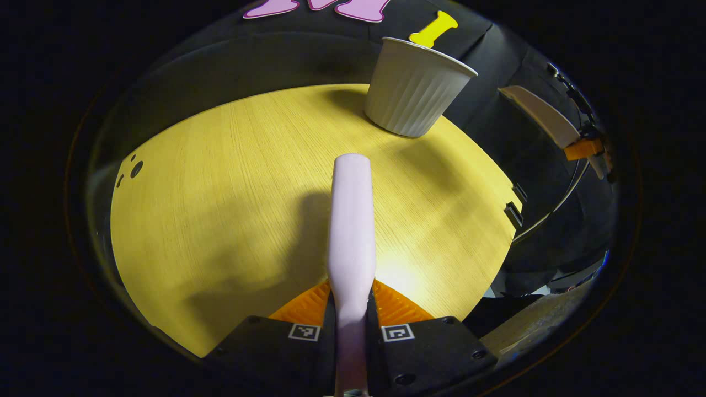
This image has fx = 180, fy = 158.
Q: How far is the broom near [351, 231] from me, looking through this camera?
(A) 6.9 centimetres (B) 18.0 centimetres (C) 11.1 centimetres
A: C
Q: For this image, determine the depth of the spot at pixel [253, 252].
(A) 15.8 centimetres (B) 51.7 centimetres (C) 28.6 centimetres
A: A
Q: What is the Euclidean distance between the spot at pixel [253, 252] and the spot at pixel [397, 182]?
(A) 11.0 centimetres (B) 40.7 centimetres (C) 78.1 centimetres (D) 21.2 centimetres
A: D
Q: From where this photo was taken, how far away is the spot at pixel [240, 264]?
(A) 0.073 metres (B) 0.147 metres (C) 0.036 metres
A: B
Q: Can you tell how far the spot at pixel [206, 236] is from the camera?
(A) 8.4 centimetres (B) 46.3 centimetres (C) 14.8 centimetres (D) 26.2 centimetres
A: C
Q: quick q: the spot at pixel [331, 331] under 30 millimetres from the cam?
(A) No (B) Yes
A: A
